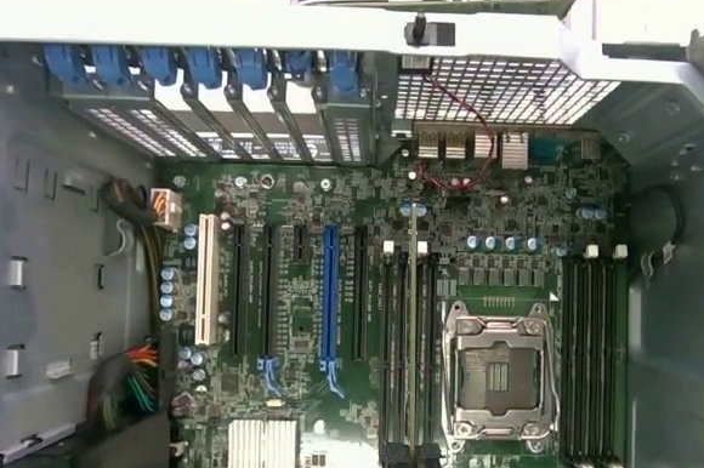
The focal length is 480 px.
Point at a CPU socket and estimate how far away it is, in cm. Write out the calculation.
Location: (500, 395)
Edges: (500, 317), (500, 439)
Apparent span = 439 − 317 = 122 px
Actual span ≈ 8.3 cm
Depth = focal length × actual span ÷ apparent span = 480 × 8.3 ÷ 122 = 32.7 cm
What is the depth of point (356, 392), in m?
0.326
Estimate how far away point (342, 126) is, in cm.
25.1
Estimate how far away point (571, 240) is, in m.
0.333
